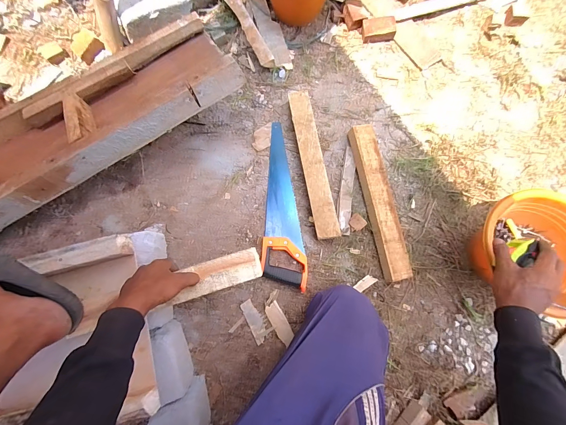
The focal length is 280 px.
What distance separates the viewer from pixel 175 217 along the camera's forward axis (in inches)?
27.48

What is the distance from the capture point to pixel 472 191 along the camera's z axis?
0.760m

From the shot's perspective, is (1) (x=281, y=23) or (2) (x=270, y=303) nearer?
(2) (x=270, y=303)

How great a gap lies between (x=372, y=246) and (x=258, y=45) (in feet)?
2.192

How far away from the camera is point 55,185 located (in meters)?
0.586

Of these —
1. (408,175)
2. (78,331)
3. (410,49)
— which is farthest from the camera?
(410,49)

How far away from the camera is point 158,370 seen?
21.28 inches

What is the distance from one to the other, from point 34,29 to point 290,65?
0.913m

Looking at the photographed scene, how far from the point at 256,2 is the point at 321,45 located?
257 mm

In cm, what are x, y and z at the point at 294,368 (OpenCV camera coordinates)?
(1.9, 25.8, 46.0)

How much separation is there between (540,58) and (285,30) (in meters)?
0.811

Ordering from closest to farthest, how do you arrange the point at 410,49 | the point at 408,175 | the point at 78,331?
the point at 78,331, the point at 408,175, the point at 410,49

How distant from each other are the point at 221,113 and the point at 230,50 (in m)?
0.245

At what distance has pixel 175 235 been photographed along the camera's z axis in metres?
0.689

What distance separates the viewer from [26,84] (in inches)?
35.37

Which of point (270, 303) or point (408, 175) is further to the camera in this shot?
point (408, 175)

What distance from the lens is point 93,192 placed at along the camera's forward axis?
0.698 m

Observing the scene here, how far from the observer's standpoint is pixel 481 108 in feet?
2.752

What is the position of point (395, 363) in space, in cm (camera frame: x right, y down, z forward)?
(27.8, 37.2, 68.5)

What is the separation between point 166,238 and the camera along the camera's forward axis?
0.683 m

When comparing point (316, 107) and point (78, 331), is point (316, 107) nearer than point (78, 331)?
No

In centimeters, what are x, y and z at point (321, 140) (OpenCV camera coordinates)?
(11.1, -20.9, 80.4)

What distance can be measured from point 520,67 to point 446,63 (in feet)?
0.747
